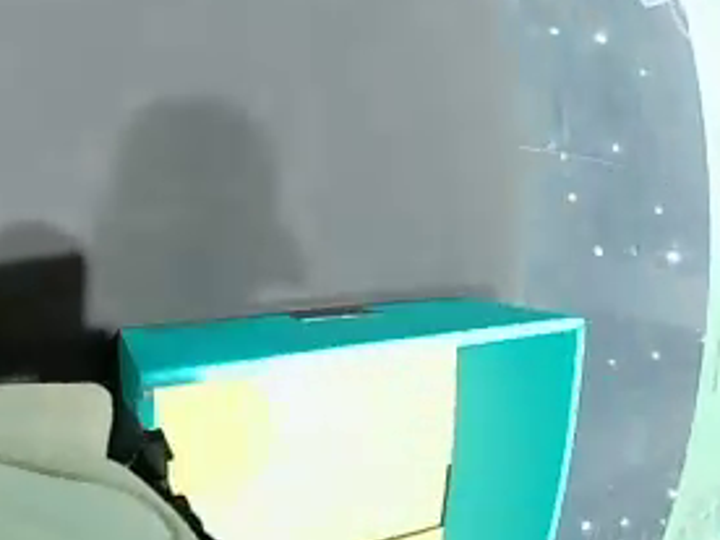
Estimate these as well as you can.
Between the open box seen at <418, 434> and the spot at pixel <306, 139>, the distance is 262 millimetres.
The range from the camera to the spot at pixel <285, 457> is 413 millimetres.
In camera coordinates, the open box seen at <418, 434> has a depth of 468 millimetres.
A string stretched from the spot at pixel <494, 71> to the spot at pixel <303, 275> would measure 277 millimetres.
